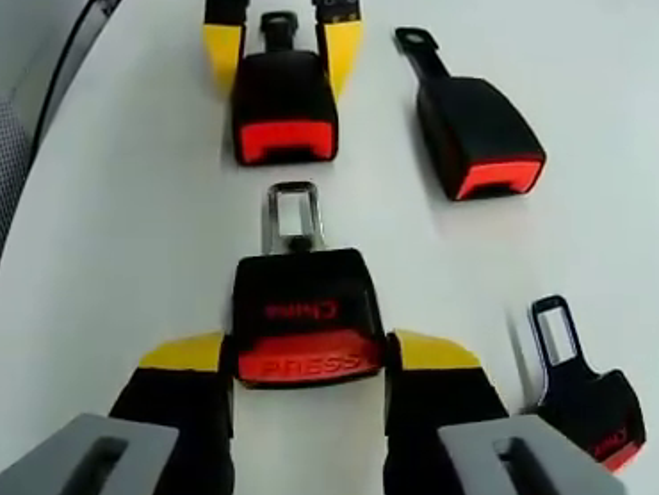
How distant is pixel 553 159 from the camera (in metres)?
0.196

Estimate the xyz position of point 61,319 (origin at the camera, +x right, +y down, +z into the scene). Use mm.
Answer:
(-117, 38, 137)

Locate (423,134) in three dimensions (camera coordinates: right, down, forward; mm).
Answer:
(53, -61, 200)

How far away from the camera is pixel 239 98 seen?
0.163m

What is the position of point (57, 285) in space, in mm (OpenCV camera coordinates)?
(-125, 24, 144)

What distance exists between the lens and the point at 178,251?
0.158 metres

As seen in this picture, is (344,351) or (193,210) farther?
(193,210)

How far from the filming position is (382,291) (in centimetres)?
15.5

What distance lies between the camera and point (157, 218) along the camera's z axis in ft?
0.544

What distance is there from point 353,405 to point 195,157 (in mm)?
142

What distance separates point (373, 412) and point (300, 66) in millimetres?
165

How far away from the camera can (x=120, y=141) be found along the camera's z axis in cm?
18.8

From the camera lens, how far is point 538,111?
217mm

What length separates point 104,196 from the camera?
17.0 cm

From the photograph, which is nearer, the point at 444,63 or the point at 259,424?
the point at 259,424

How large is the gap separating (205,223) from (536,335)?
0.153m

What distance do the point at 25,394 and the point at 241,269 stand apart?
0.117m

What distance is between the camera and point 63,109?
20.0cm

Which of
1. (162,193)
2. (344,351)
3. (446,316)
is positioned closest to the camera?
(344,351)

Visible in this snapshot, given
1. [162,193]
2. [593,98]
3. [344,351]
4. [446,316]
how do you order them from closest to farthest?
[344,351]
[446,316]
[162,193]
[593,98]

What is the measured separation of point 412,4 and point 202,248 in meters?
0.279

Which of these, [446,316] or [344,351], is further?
[446,316]

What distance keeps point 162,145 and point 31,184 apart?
88 mm
